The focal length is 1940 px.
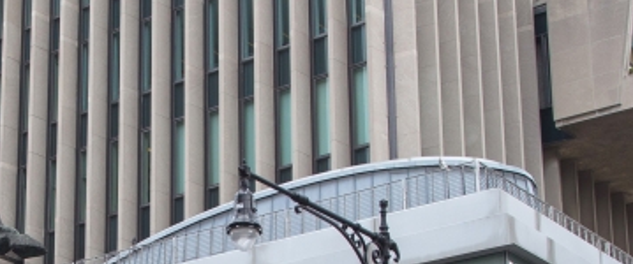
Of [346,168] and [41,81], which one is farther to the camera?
[41,81]

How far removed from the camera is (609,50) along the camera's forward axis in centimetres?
5368

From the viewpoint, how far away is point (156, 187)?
5369 cm

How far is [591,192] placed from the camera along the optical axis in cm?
5796

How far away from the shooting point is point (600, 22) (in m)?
54.2

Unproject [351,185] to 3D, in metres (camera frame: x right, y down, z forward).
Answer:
(0.82, 1.26, 45.25)

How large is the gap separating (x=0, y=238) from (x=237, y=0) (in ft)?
36.5

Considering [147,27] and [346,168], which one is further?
[147,27]

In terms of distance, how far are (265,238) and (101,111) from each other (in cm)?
1441

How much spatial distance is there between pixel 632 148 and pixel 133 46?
14.8 metres

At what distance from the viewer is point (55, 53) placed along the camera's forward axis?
195ft

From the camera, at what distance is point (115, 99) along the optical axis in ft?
186

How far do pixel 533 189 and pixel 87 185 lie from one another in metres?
14.7

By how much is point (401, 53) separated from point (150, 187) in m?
8.62

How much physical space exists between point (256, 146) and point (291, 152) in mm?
1075

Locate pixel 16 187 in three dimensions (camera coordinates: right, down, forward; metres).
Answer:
(-9.04, 1.67, 58.36)

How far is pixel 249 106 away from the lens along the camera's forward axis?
53.2 meters

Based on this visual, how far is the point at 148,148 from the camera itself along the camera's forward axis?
181 ft

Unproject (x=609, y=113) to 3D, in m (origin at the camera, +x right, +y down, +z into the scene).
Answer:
(8.03, -0.51, 53.29)

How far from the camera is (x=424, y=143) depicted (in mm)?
50065
